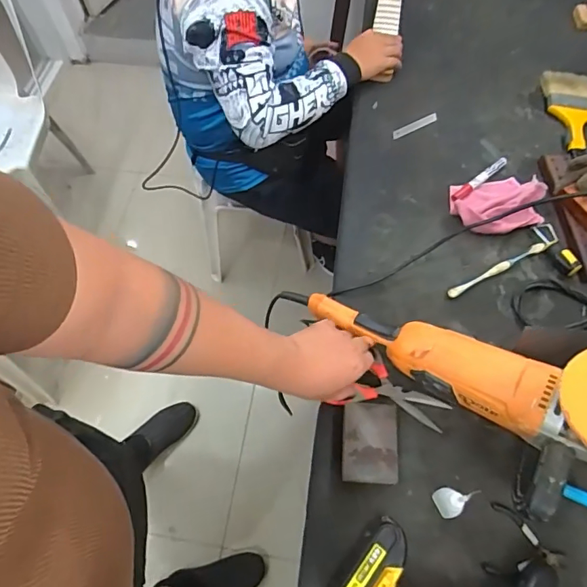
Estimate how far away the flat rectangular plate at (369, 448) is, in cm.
64.4
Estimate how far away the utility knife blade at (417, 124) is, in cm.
91.5
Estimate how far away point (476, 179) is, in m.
0.84
